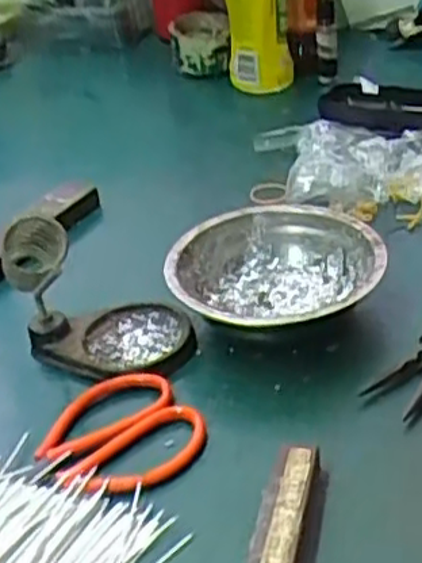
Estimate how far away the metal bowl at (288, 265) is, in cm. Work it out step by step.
Edge pixels: (162, 275), (388, 252)
Physical size ≈ 14.0 cm
Size in the image = √((388 - 162)² + (275 - 252)²) = 227 px
Focal length ≈ 800 px
Depth = focal length · physical size / size in the image = 800 · 14.0 / 227 = 49.3 cm
